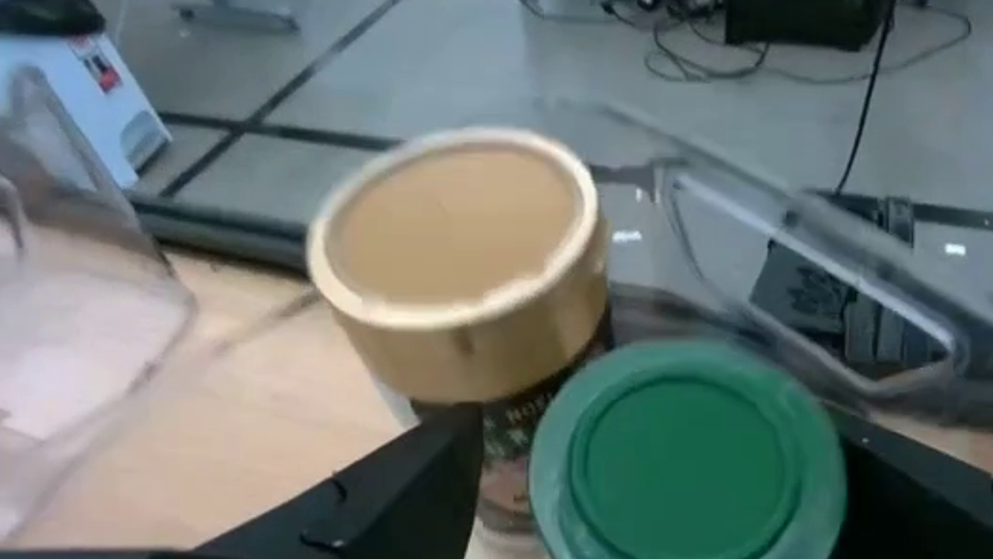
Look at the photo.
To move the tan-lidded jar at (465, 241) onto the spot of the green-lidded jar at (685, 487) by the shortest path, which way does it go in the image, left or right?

right

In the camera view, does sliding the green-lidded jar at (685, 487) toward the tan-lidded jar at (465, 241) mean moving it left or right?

left

